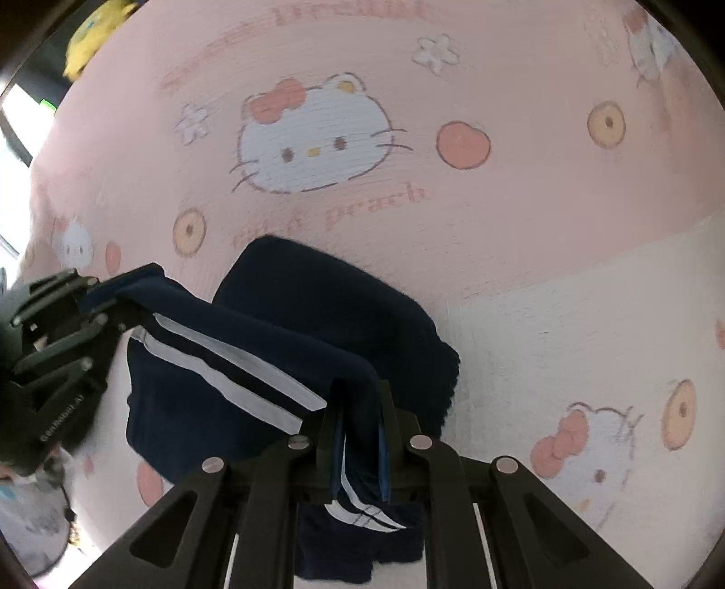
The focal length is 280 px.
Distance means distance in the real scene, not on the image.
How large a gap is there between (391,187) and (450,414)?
209 millimetres

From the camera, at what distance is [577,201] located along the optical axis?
202 mm

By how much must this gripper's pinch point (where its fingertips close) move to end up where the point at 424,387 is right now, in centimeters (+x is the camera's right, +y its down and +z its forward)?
(3.6, 0.9, 2.9)

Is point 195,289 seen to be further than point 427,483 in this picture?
Yes

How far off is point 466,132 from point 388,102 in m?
0.092

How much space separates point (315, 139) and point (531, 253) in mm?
238

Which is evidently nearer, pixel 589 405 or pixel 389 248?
pixel 589 405

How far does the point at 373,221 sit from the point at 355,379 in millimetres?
181

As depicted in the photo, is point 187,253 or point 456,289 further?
point 187,253

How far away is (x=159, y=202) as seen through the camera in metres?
0.285

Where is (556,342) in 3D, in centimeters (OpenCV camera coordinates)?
(13.6, 2.2, 16.1)

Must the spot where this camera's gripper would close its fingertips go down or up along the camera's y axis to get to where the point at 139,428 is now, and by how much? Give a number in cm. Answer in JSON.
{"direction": "down", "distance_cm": 5.0}

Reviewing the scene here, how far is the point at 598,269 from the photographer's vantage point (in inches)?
6.72

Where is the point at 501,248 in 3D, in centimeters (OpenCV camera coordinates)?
(11.5, -5.1, 20.6)

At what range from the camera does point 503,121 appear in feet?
0.765

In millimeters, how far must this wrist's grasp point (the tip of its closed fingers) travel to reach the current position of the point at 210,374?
84

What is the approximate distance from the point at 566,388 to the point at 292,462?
174 millimetres

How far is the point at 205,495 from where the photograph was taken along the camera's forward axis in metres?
0.051

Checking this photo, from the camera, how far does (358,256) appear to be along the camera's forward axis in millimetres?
236

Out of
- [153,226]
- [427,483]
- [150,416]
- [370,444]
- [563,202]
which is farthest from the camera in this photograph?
[153,226]

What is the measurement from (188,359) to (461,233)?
223mm

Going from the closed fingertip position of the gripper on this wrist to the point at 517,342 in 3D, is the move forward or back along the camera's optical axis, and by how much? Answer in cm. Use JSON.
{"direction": "forward", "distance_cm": 4.2}

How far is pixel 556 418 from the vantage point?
0.139m

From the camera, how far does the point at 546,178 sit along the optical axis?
0.220 meters

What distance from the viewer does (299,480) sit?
64mm

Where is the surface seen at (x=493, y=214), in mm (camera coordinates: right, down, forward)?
(118, -86, 221)

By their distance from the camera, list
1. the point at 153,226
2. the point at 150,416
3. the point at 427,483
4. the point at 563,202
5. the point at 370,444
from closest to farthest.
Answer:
1. the point at 427,483
2. the point at 370,444
3. the point at 150,416
4. the point at 563,202
5. the point at 153,226
